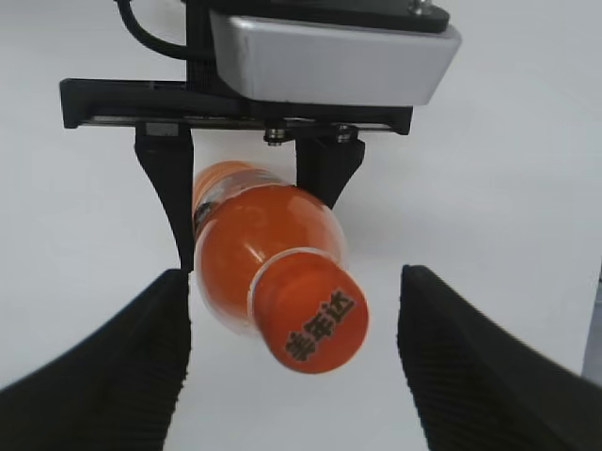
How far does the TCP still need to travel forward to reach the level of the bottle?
Approx. 10 mm
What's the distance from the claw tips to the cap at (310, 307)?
Approx. 5 mm
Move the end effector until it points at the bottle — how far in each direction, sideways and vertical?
Left: 7 mm and up: 2 mm
